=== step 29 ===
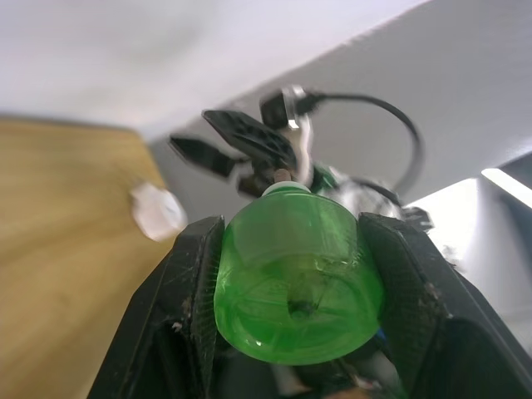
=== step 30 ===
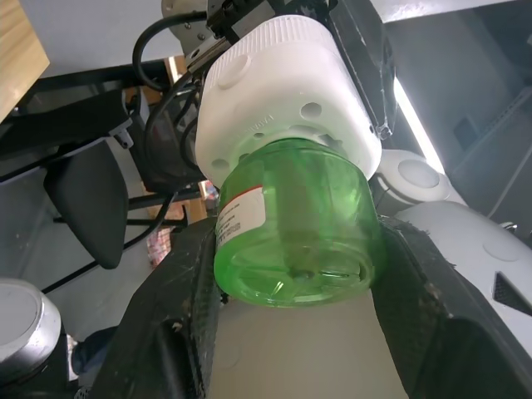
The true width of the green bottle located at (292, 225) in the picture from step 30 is 3.9 cm.
